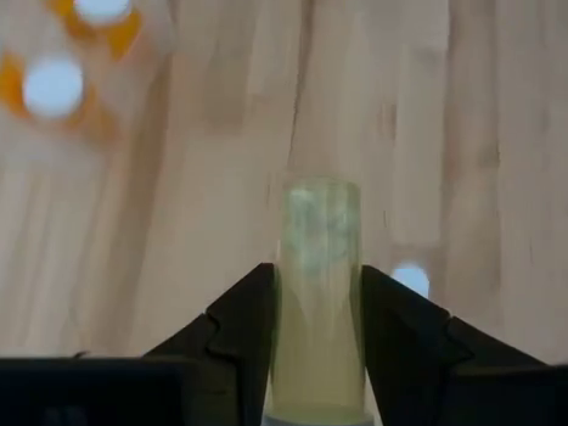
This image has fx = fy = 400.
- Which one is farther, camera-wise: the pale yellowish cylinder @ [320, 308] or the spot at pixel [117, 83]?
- the spot at pixel [117, 83]
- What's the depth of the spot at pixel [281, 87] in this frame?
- approx. 36.6 centimetres
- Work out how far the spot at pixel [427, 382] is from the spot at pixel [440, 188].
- approx. 30.1 centimetres
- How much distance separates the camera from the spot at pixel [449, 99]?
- approx. 36.1 centimetres
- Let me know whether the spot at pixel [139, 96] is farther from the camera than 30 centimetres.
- yes
